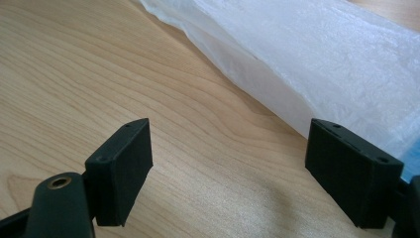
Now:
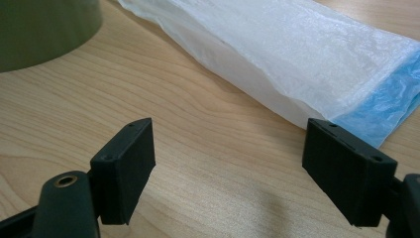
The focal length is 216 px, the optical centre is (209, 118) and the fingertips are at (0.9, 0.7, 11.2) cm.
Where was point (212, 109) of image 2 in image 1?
[240, 134]
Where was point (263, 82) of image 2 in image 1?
[301, 108]
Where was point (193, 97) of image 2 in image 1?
[219, 118]
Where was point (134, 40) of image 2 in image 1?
[156, 47]
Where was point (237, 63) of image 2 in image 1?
[269, 80]
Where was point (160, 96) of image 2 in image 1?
[182, 115]
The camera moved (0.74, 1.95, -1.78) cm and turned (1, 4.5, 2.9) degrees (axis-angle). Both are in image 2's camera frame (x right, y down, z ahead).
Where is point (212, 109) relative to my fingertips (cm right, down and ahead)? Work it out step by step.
Match in image 1: (240, 134)
Lens distortion: small
Without the rotation = (240, 134) rotated by (-1, -4.5, -2.9) degrees = (224, 136)
Shift in y = 136 - 109 = 27 px
Pixels from centre = 136 - 118 = 18 px
Depth = (focal length * move down - pixels from centre * move ahead) / shift = (216 * 1.95 - 18 * (-1.78)) / 27 = (421.2 - (-32.04)) / 27 = 453.24 / 27 = 16.8 cm
Right of the camera = (x - centre x) * depth / focal length = (212 - 209) * 16.8 / 216 = 0.2 cm
Down from the camera = (y - centre y) * depth / focal length = (109 - 118) * 16.8 / 216 = -0.7 cm
From the fingertips = (right, down, depth) - fingertips = (0.2, -0.7, 16.8) - (0.9, 0.7, 11.2) = (-0.7, -1.4, 5.6) cm
Is that point where the fingertips would close? no
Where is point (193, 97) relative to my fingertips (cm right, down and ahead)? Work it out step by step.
Match in image 1: (219, 118)
Lens distortion: small
Without the rotation = (219, 118) rotated by (-1, -4.5, -2.9) degrees = (202, 122)
Shift in y = 122 - 97 = 25 px
Pixels from centre = 122 - 118 = 4 px
Depth = (focal length * move down - pixels from centre * move ahead) / shift = (216 * 1.95 - 4 * (-1.78)) / 25 = (421.2 - (-7.12)) / 25 = 428.32 / 25 = 17.1 cm
Right of the camera = (x - centre x) * depth / focal length = (193 - 209) * 17.1 / 216 = -1.3 cm
Down from the camera = (y - centre y) * depth / focal length = (97 - 118) * 17.1 / 216 = -1.7 cm
From the fingertips = (right, down, depth) - fingertips = (-1.3, -1.7, 17.1) - (0.9, 0.7, 11.2) = (-2.2, -2.4, 5.9) cm
Is that point where the fingertips would close? no
